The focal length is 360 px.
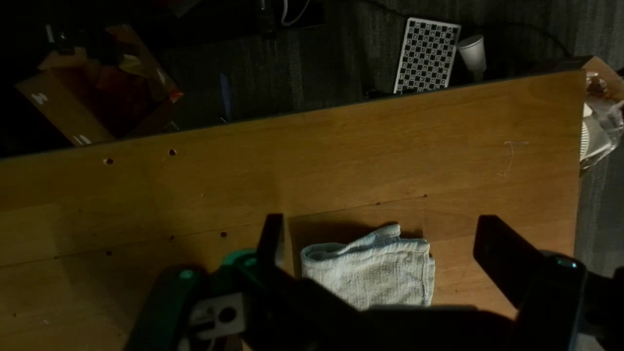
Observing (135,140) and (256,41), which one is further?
(256,41)

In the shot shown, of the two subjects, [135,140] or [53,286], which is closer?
[135,140]

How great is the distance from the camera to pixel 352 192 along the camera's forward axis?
19.40 inches

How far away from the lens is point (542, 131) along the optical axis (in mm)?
489

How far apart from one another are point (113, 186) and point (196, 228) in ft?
0.38

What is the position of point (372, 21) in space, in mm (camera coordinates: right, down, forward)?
(199, -525, 1202)

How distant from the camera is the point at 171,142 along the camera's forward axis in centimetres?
44.9

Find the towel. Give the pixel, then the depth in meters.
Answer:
[375,273], 0.523 meters

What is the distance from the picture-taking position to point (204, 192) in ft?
1.56

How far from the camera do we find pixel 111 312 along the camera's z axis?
522 mm

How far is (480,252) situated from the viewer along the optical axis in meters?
0.16

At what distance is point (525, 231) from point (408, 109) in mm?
270

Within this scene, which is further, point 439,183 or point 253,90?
point 253,90

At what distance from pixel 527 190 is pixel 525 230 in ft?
0.21

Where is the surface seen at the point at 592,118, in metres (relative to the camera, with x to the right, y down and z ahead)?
(0.909, -0.193, 1.168)

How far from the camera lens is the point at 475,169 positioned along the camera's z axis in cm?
49.8

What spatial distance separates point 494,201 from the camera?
1.694ft

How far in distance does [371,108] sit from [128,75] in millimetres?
884
